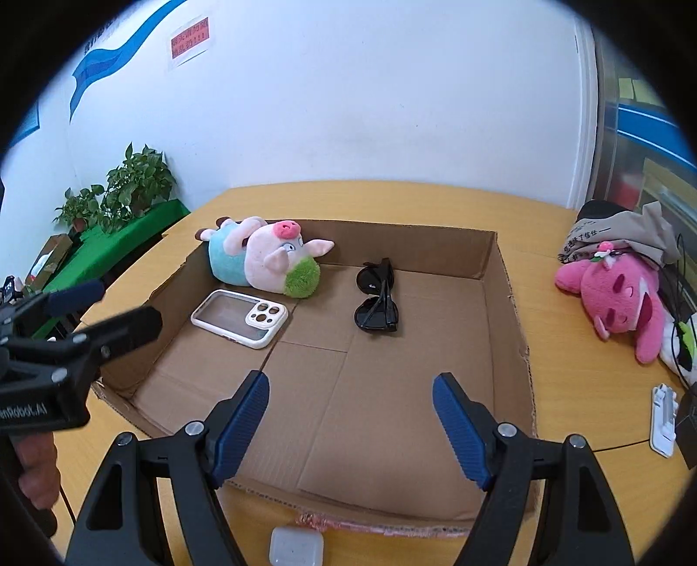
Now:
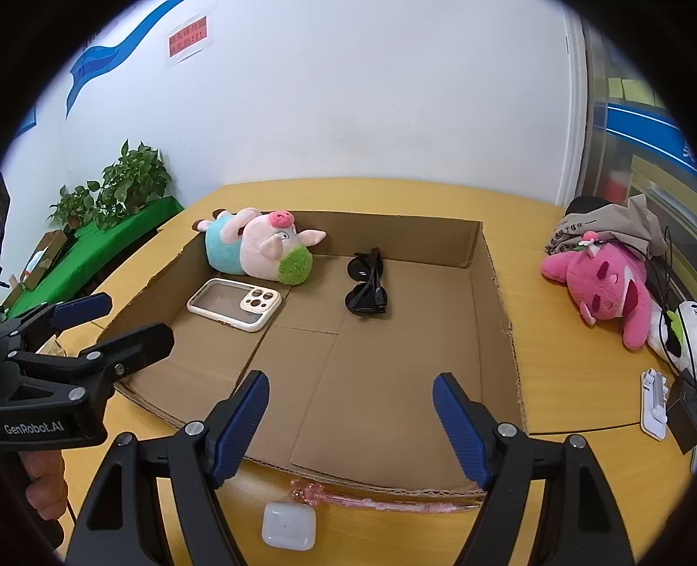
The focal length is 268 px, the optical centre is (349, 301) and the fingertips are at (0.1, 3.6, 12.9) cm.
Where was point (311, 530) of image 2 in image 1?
[318, 554]
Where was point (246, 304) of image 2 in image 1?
[252, 318]
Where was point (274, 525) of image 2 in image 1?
[281, 549]
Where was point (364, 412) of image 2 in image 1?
[373, 436]
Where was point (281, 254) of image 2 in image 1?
[286, 268]
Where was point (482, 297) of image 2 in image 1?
[496, 312]
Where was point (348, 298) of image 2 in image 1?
[358, 313]
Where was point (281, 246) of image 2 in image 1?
[287, 259]
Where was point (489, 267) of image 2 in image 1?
[505, 282]
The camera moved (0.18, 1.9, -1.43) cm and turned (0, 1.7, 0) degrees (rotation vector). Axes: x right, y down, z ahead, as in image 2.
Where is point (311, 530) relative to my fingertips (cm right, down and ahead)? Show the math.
In image 1: (318, 554)
Lens distortion: too large to triangulate
Estimated depth ≈ 14.4 cm
Right of the camera ≈ -2.9 cm
Down from the camera ≈ 17.0 cm
From the fingertips = (right, down, depth) - fingertips = (-2.9, 17.0, 14.4) - (0.1, 3.6, 12.9) = (-3.0, 13.4, 1.5) cm
If I closed now, would that point be between the fingertips? no
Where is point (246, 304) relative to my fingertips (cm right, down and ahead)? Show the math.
In image 1: (252, 318)
Lens distortion: too large to triangulate
Estimated depth ≈ 33.9 cm
Right of the camera ≈ -13.7 cm
Down from the camera ≈ 0.3 cm
From the fingertips = (right, down, depth) - fingertips = (-13.7, 0.3, 33.9) - (0.1, 3.6, 12.9) = (-13.8, -3.3, 21.0) cm
If I closed now, would that point be between the fingertips? no
